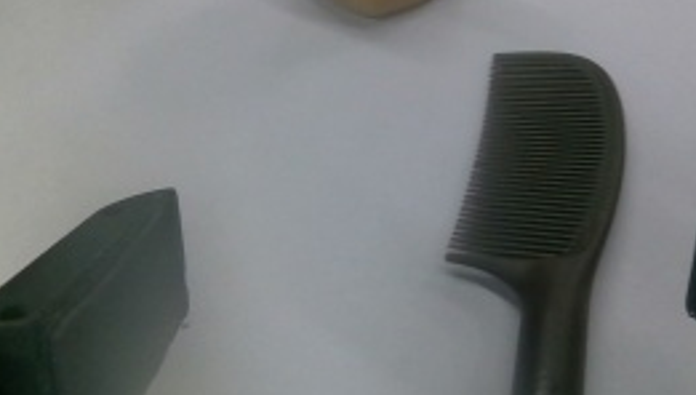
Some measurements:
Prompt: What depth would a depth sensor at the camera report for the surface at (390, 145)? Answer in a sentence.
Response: It's roughly 8.9 inches from the lens.

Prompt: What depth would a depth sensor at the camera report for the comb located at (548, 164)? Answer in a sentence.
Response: It's roughly 7.9 inches from the lens.

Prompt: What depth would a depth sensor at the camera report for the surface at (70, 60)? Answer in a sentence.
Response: It's roughly 11.9 inches from the lens.

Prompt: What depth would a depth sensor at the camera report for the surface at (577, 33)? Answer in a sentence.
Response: It's roughly 9.4 inches from the lens.

